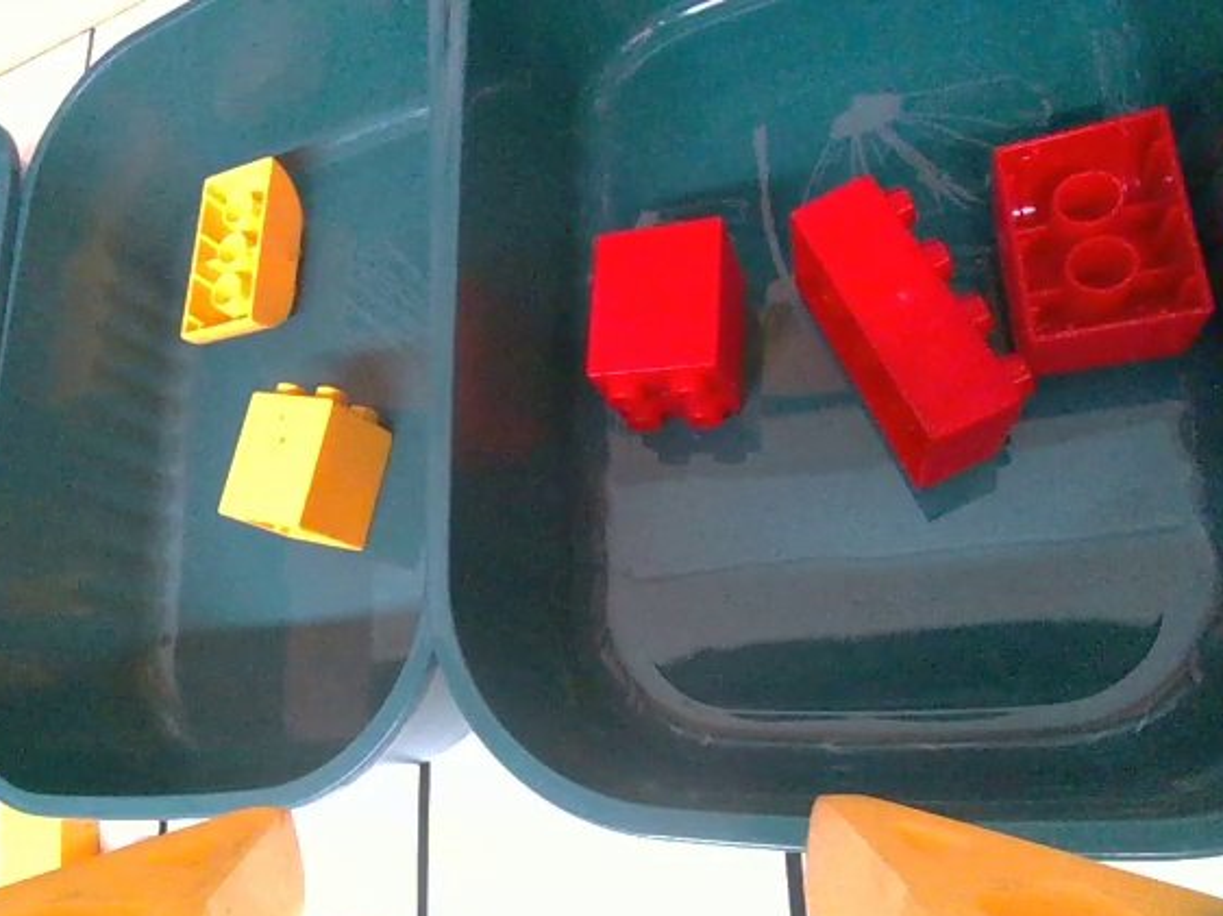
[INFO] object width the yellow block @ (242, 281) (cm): 3.8
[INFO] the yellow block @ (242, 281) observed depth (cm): 29.1
